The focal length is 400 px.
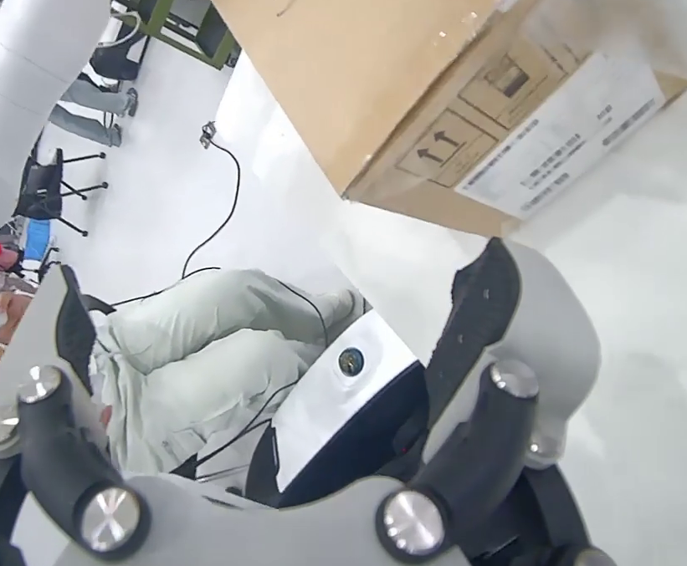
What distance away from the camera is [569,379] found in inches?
3.28

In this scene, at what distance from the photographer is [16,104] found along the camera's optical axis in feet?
1.101

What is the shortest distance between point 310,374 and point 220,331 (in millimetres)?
229

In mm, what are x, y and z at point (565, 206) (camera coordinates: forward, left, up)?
(277, -144, 50)

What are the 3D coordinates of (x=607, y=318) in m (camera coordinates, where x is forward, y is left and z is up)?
(0.259, -0.156, -0.021)

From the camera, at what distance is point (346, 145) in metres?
0.187

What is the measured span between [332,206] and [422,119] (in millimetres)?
258

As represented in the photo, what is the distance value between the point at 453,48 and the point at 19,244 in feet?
15.326

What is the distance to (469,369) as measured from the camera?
3.35 inches

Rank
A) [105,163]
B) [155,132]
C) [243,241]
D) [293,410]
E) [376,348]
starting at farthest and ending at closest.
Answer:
1. [105,163]
2. [155,132]
3. [243,241]
4. [293,410]
5. [376,348]

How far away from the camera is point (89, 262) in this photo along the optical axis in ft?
9.750

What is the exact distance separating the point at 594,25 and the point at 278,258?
1319mm

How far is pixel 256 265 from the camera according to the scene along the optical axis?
4.965ft

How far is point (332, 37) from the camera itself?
0.198m

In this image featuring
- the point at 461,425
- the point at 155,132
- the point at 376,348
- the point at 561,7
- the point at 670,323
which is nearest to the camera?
the point at 461,425

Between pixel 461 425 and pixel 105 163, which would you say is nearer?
pixel 461 425

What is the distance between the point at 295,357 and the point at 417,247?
530 millimetres

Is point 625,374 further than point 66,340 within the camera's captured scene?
Yes

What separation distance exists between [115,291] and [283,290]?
82.02 inches

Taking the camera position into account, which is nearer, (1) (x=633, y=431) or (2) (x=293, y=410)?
(1) (x=633, y=431)

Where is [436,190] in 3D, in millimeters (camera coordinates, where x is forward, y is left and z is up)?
(214, -47, 49)

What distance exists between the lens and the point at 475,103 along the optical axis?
17.2 centimetres

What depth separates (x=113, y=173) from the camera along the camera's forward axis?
2900 millimetres
